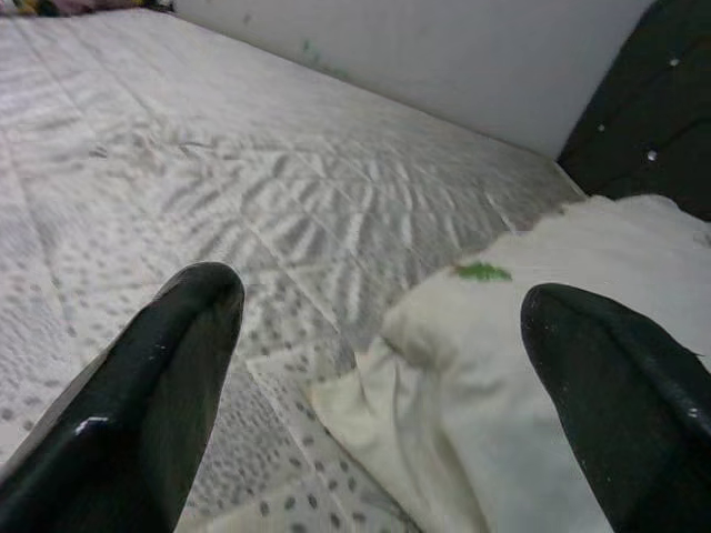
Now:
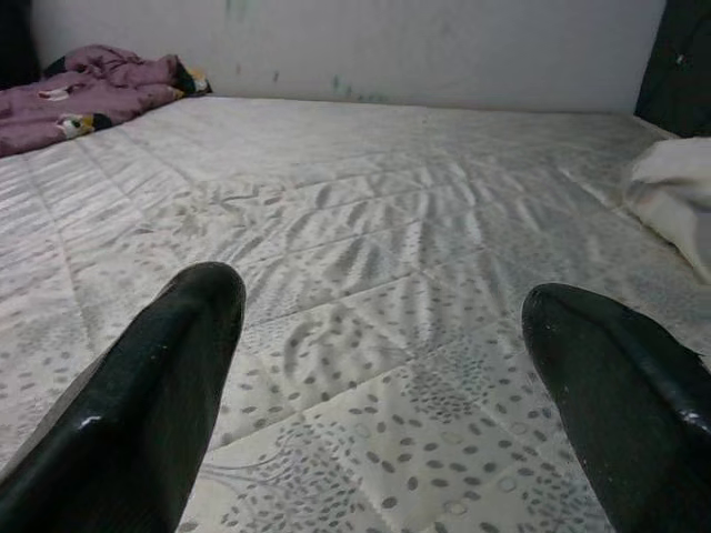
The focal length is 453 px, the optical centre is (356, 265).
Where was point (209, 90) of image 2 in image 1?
[171, 8]
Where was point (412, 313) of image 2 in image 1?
[344, 295]
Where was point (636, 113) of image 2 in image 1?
[558, 161]
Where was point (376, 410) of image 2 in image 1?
[306, 369]
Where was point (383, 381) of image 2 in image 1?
[314, 348]
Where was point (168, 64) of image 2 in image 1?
out of view
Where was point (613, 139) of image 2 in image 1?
[534, 179]
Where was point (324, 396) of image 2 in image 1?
[264, 351]
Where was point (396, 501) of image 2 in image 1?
[313, 442]
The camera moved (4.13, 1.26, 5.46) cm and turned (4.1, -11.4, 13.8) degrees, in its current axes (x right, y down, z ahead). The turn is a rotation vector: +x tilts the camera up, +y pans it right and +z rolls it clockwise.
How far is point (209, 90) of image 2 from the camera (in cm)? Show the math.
Match in image 1: (171, 8)
Lens distortion: small
Corrected for the turn = (171, 8) rotated by (-4.1, 11.4, -13.8) degrees = (227, 100)
Shift in x = 227 - 209 = 18 px
Pixels from centre = 227 - 356 = -129 px
Depth = (focal length × move right - pixels from centre × move ahead) / shift = (453 × 4.13 - (-129) × 5.46) / 18 = (1870.89 - (-704.34)) / 18 = 2575.23 / 18 = 143.1 cm
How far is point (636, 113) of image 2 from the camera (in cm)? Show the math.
Match in image 1: (558, 161)
Lens distortion: small
Corrected for the turn = (558, 161) rotated by (-4.1, 11.4, -13.8) degrees = (641, 124)
Shift in y = 124 - 113 = 11 px
Pixels from centre = 124 - 265 = -141 px
Depth = (focal length × move down - pixels from centre × move ahead) / shift = (453 × 1.26 - (-141) × 5.46) / 11 = (570.78 - (-769.86)) / 11 = 1340.64 / 11 = 121.9 cm
